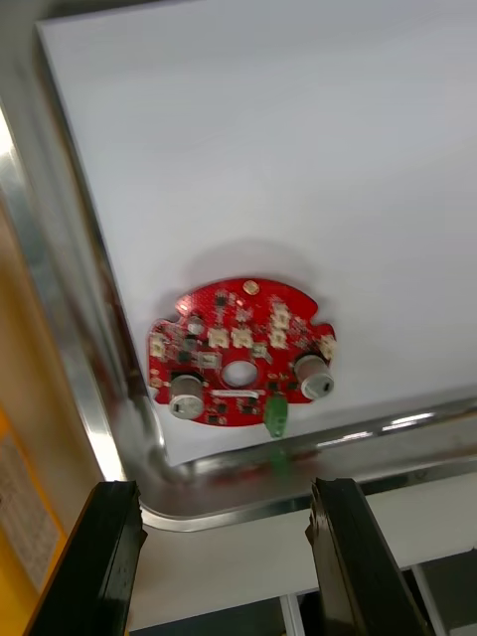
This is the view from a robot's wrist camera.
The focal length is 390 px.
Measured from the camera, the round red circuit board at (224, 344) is 182 millimeters away.
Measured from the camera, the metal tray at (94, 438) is 177 millimeters away.
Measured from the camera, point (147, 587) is 251 millimeters away.
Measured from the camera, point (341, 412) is 219 millimeters away.
